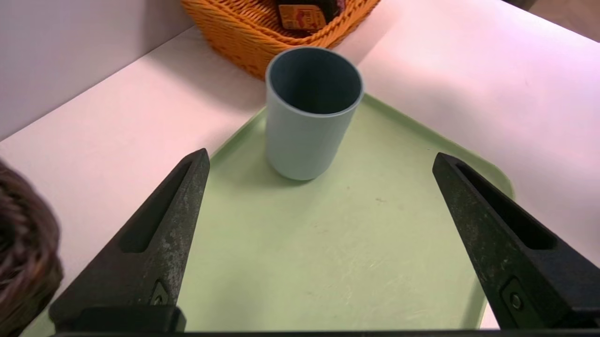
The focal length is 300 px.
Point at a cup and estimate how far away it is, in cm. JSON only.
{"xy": [315, 91], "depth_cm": 26.5}
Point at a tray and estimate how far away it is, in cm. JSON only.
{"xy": [330, 253], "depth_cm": 26.1}
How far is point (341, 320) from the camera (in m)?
0.233
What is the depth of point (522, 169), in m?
0.335
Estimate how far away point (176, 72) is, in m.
0.354
